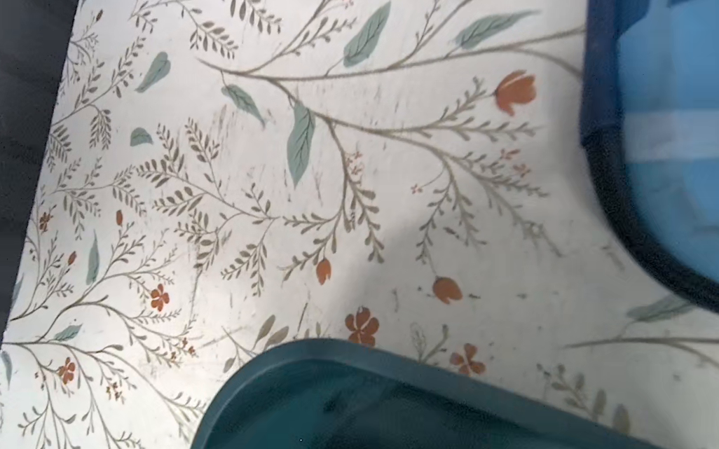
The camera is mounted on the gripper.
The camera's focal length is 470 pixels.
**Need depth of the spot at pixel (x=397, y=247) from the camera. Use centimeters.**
19.5 cm

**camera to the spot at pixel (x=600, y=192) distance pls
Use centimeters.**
14.7 cm

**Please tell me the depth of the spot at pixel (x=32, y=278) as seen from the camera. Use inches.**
12.4 in

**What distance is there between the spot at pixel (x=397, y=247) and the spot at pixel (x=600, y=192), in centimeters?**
7.7 cm

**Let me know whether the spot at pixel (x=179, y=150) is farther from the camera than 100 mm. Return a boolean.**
True

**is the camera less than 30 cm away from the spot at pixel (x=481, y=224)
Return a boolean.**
True

